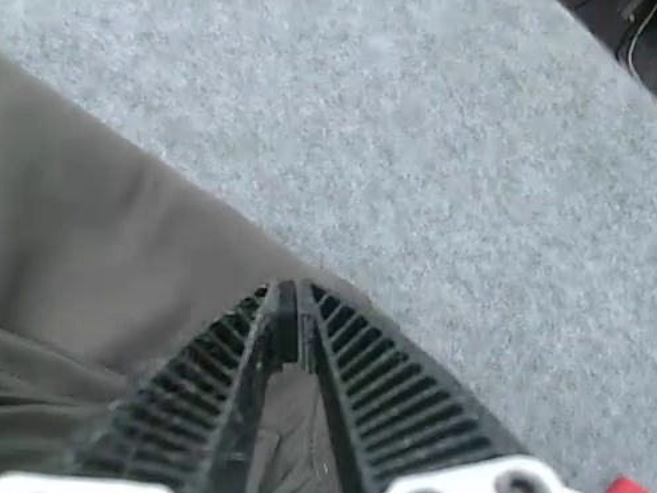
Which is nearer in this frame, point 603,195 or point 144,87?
point 144,87

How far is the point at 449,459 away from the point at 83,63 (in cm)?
22.6

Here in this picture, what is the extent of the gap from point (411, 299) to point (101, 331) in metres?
0.126

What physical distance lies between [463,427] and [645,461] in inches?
9.25

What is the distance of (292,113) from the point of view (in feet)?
0.891

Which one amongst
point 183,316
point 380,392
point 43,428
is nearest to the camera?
point 380,392

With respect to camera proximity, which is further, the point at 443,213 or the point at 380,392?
the point at 443,213

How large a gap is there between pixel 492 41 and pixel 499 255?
4.71 inches

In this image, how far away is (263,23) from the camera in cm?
28.0

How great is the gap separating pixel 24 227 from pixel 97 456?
0.165 meters

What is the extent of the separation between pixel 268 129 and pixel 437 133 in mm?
85

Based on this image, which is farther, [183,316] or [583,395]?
[583,395]

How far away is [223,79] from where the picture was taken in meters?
0.266

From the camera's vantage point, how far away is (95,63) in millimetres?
249

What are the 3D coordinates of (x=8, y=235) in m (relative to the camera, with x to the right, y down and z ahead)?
(-0.116, -0.004, 0.222)

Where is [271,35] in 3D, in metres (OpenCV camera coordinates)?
(-0.027, -0.099, 0.279)

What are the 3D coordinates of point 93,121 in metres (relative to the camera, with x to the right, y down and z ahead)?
(-0.094, -0.050, 0.242)

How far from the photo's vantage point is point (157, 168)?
0.245m

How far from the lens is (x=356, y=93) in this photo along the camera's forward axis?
0.936ft

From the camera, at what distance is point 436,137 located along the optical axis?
0.960 feet

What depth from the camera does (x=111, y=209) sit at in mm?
235

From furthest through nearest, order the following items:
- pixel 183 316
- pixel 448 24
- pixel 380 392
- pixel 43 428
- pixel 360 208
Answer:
pixel 448 24 → pixel 360 208 → pixel 183 316 → pixel 43 428 → pixel 380 392

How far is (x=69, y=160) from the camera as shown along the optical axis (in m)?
0.235
